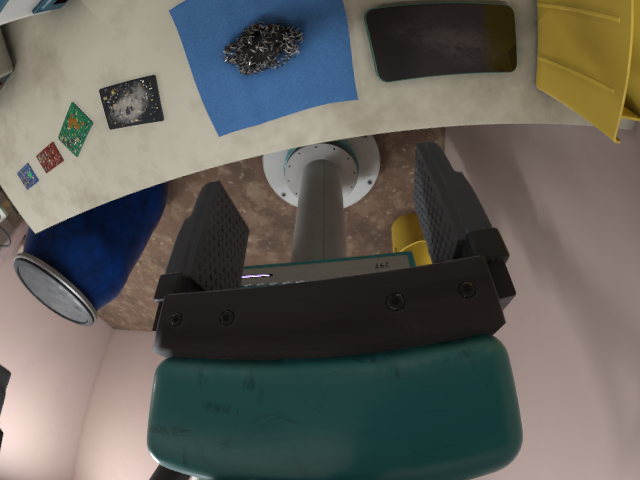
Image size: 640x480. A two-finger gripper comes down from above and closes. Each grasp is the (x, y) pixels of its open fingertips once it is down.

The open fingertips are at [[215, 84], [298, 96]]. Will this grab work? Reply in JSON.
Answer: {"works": false, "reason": "misses"}

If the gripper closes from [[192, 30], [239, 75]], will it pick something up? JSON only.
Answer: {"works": false, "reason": "finger_hits_object"}

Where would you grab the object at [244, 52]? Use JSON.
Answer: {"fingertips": [[238, 19], [292, 73]]}

